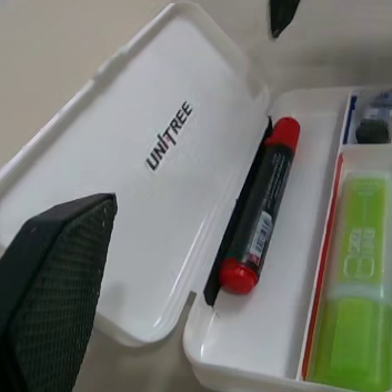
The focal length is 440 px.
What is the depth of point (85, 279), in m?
0.082
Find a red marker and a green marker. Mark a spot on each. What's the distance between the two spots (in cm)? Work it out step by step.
Red marker: at (258, 205), depth ≈ 21.0 cm
Green marker: at (360, 274), depth ≈ 17.1 cm
Gap across the image ≈ 4.5 cm
Depth gap = 21.0 − 17.1 = 3.9 cm
Total distance = √(gap across the image² + depth gap²) = √(4.5² + 3.9²) = 6.0 cm
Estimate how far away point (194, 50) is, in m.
0.252
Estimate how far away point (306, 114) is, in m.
0.294
